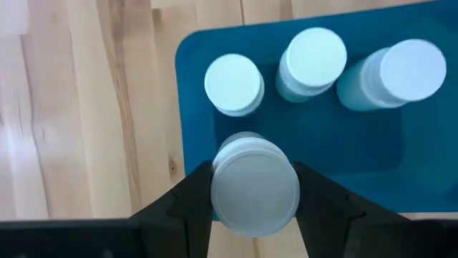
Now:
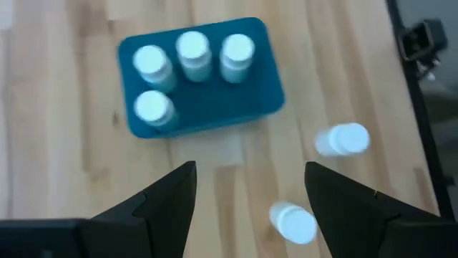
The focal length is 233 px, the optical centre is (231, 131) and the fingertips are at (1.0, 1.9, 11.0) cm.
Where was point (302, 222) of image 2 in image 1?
out of view
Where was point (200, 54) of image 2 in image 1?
[330, 81]
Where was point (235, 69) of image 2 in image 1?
[381, 104]
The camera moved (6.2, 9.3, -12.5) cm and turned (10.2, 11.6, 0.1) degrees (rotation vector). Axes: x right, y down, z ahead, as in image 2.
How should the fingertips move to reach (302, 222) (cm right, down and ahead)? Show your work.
Match in image 1: out of view, so can't triangulate
Estimated depth ≈ 27.9 cm
Right of the camera = (x - centre x) × depth / focal length = (302 - 231) × 27.9 / 233 = 8.5 cm
Down from the camera = (y - centre y) × depth / focal length = (222 - 131) × 27.9 / 233 = 10.9 cm
From the fingertips = (right, down, depth) - fingertips = (8.5, 10.9, 27.9) - (1.0, 1.9, 11.0) = (7.5, 9.0, 16.9) cm
Between the fingers? no
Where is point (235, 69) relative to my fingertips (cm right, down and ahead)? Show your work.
Match in image 1: (381, 104)
Lens distortion: small
Corrected for the turn = (381, 104) rotated by (-10.2, -11.6, -0.1) degrees = (321, 146)
Parallax in x = 321 - 235 = 86 px
Pixels from centre = 321 - 231 = 90 px
Depth = (focal length × move right - pixels from centre × move ahead) / parallax = (233 × 6.2 - 90 × (-12.5)) / 86 = (1444.6 - (-1125)) / 86 = 2569.6 / 86 = 29.9 cm
Right of the camera = (x - centre x) × depth / focal length = (235 - 231) × 29.9 / 233 = 0.5 cm
Down from the camera = (y - centre y) × depth / focal length = (69 - 131) × 29.9 / 233 = -8.0 cm
From the fingertips = (right, down, depth) - fingertips = (0.5, -8.0, 29.9) - (1.0, 1.9, 11.0) = (-0.5, -9.9, 18.9) cm
Between the fingers? no
